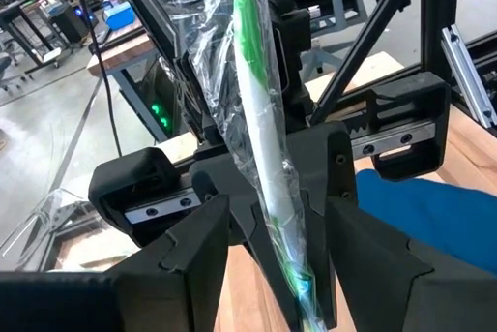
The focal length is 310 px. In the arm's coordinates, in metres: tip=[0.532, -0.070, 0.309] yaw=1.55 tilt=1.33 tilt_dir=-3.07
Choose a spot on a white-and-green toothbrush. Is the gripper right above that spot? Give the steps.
White-and-green toothbrush: at (264, 129)
Going straight down, the gripper lands at: (280, 215)
Error right in the picture ≈ 0.005 m (measured in the arm's xy plane; from this camera angle, the point appears left of the landing spot)
Error up in the picture ≈ 0.005 m
Picture right, in the arm's axes = (cos(yaw), sin(yaw)) = (cos(1.55), sin(1.55)) = (0.021, 1.000)
Picture up, in the arm's axes = (-sin(yaw), cos(yaw)) = (-1.000, 0.021)
Move = error right * picture right + error up * picture up = 0.005 * (0.021, 1.000) + 0.005 * (-1.000, 0.021) = (-0.005, 0.005) m
Target = tip + move = (0.532, -0.070) + (-0.005, 0.005) = (0.527, -0.065) m
Distance to move = sqrt((-0.005)^2 + 0.005^2) = 0.007 m
Lined up (within 0.02 m)? 0.007 < 0.02, so yes
